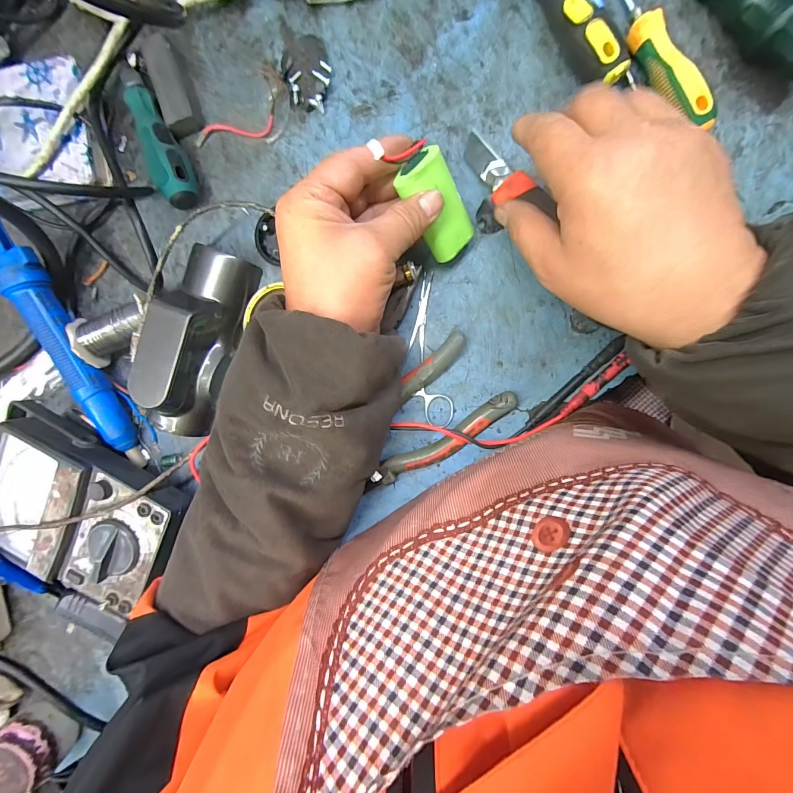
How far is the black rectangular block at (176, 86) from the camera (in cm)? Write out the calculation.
Edge pixels: (153, 33), (190, 136)
Physical size ~ 9.0 cm
Size in pixels = sqrt((190 - 153)**2 + (136 - 33)**2) = 109 px
Focal length ~ 370 px
Depth = focal length * physical size / size in pixels = 370 * 9.0 / 109 = 30.6 cm
